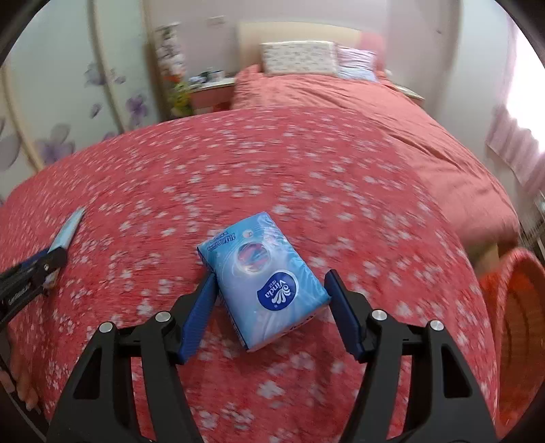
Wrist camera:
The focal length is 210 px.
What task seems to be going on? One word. Grasping
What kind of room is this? It looks like a bedroom.
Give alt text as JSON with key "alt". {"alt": "A black two-fingered gripper at a small blue and white packet on a red patterned cloth, with a pink-covered bed behind."}
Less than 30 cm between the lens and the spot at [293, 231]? yes
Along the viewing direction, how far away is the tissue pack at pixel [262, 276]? 9.7 cm
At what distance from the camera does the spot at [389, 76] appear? 162.6 cm
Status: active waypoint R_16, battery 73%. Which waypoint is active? The active waypoint is R_16.
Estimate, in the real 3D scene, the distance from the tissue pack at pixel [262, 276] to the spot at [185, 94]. 203.3 cm
